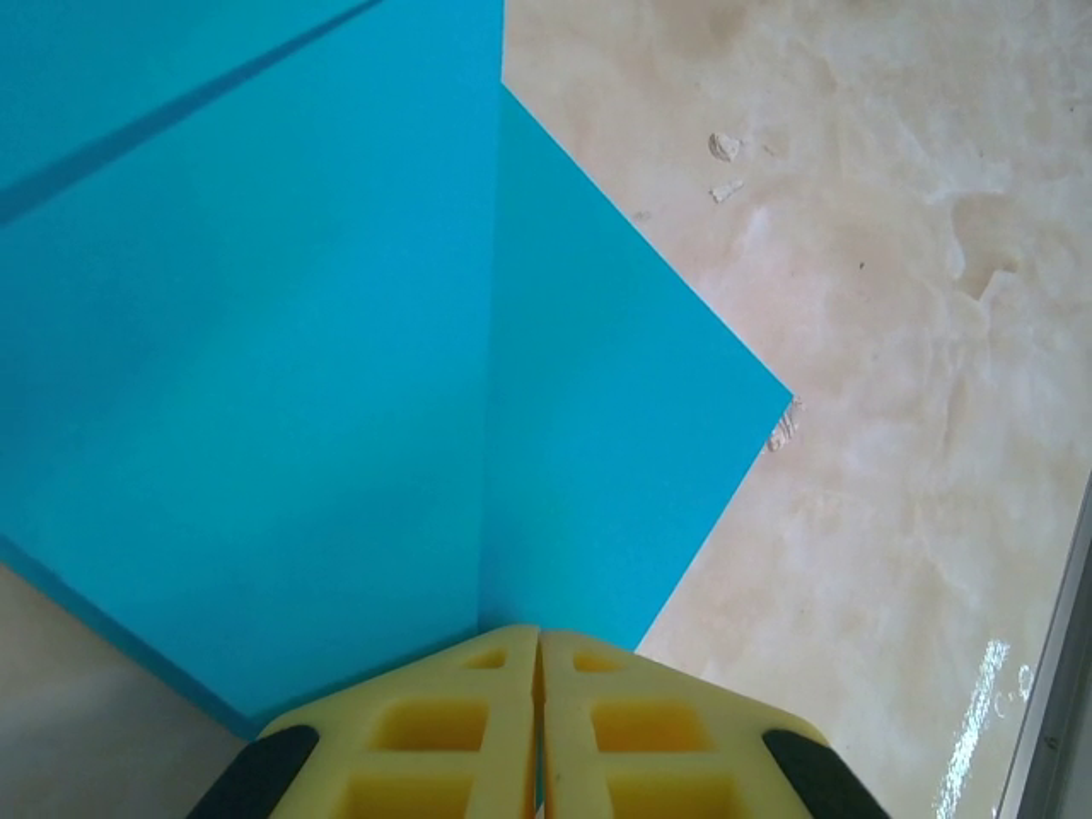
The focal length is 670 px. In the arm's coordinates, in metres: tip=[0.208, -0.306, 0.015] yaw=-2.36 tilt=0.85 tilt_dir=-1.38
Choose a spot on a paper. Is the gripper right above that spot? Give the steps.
Paper: at (307, 343)
Spot straight below the gripper: (540, 660)
Offset right in the picture ≈ -0.036 m
Offset up in the picture ≈ 0.039 m
Picture right, in the arm's axes = (cos(yaw), sin(yaw)) = (cos(-2.36), sin(-2.36)) = (-0.710, -0.704)
Picture up, in the arm's axes = (-sin(yaw), cos(yaw)) = (0.704, -0.710)
Move = offset right · picture right + offset up · picture up = -0.036 · (-0.710, -0.704) + 0.039 · (0.704, -0.710) = (0.053, -0.002) m
Goal = tip + move = (0.208, -0.306) + (0.053, -0.002) = (0.261, -0.308) m
Distance to move = √(0.053² + (-0.002)²) = 0.053 m
Lined up (within 0.02 m)? 0.053 ≥ 0.02, so no
